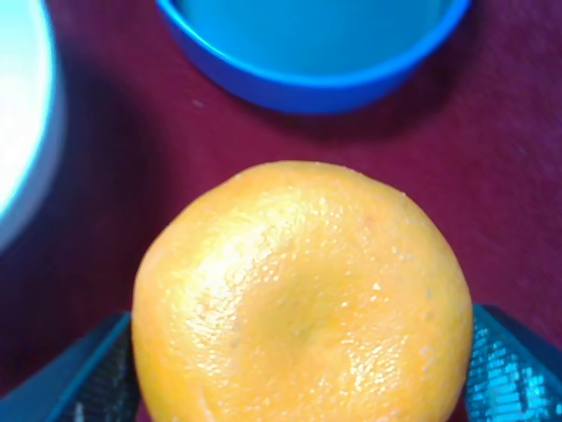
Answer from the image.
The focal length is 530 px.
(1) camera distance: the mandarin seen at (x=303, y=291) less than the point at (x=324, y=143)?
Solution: Yes
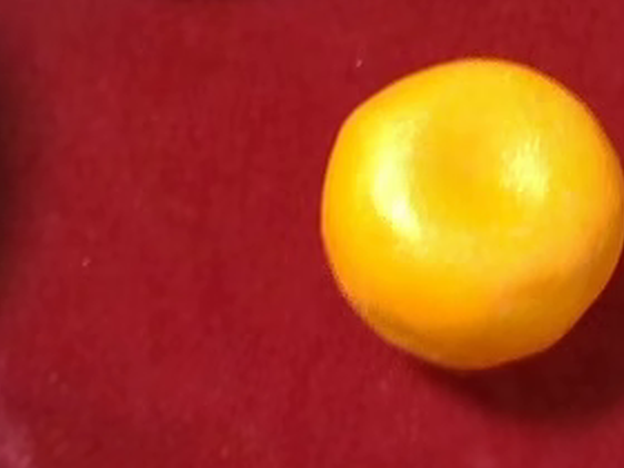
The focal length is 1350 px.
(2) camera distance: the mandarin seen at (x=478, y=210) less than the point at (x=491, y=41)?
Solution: Yes
